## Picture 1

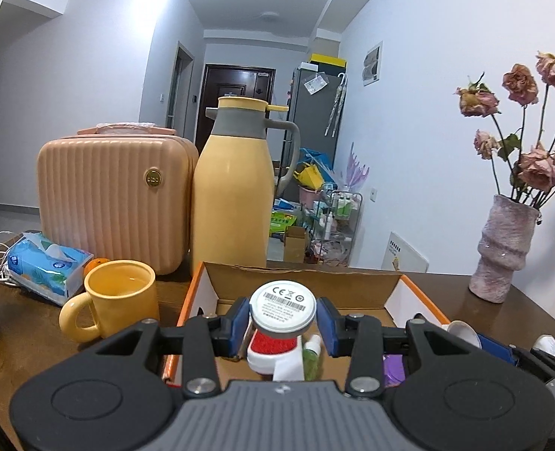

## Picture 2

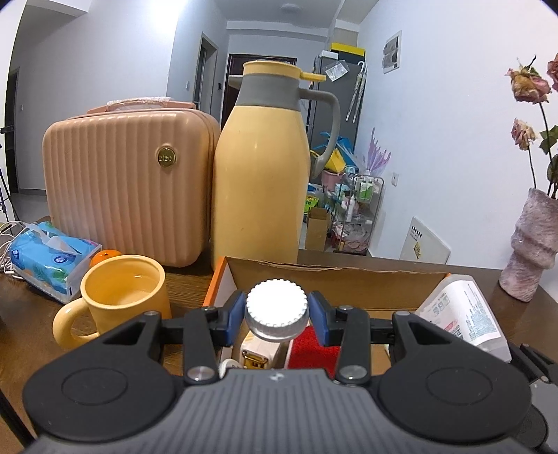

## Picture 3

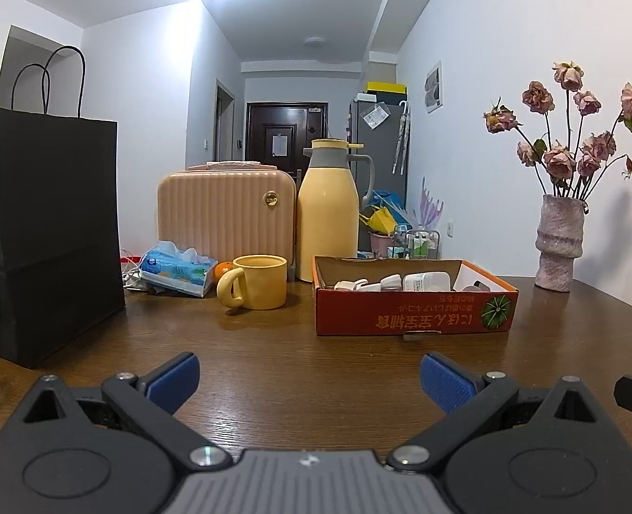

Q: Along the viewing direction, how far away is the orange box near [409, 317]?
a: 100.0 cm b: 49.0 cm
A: b
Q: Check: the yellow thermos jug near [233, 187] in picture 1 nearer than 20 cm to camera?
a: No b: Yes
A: a
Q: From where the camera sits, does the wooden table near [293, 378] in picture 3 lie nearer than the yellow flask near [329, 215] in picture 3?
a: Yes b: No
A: a
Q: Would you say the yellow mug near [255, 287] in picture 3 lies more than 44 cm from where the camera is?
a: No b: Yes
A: b
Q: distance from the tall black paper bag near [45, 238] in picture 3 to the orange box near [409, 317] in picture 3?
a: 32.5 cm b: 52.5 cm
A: b
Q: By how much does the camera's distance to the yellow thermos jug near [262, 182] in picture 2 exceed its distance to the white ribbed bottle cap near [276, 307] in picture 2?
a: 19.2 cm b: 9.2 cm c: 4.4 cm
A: a
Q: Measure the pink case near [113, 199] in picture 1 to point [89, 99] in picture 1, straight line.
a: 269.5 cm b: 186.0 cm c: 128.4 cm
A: a
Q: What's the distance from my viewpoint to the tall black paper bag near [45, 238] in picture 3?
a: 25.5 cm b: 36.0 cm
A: b
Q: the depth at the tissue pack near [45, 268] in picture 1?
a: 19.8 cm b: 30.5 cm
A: b
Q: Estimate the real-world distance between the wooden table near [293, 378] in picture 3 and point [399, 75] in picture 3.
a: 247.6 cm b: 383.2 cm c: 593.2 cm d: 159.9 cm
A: b
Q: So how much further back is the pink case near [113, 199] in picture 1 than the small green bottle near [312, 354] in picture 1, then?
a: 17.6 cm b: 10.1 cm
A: b
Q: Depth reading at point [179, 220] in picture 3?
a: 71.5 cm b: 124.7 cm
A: a
